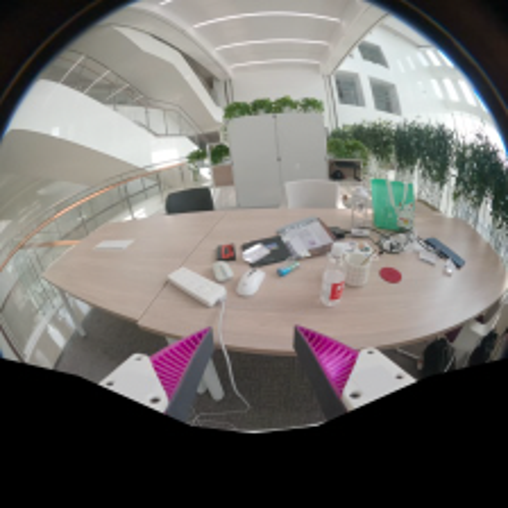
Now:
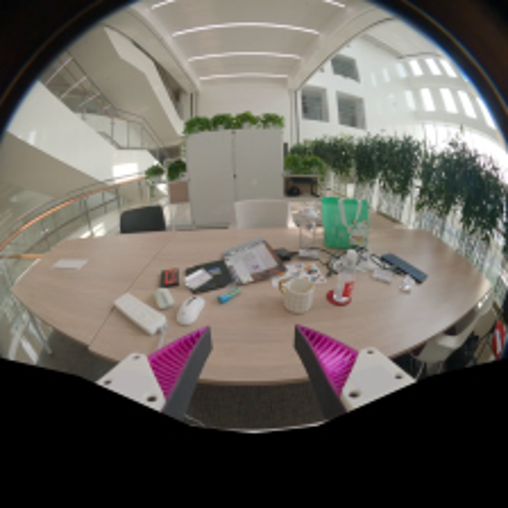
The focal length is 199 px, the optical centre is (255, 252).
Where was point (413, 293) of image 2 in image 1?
[454, 277]
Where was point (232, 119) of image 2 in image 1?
[271, 103]
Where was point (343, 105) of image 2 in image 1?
[377, 91]
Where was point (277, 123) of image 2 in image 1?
[317, 107]
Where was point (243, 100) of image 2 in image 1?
[279, 86]
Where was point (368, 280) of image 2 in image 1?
[415, 260]
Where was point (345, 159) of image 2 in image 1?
[386, 145]
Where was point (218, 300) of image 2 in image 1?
[278, 273]
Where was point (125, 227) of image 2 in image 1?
[172, 208]
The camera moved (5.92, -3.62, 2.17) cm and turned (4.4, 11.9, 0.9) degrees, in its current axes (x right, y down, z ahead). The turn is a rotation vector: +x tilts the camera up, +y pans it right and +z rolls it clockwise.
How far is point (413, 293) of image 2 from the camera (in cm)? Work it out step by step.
In image 1: (454, 277)
Lens distortion: too large to triangulate
Estimated depth: about 58.5 cm
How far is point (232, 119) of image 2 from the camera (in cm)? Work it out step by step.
In image 1: (271, 103)
Lens distortion: too large to triangulate
Estimated depth: about 271.2 cm
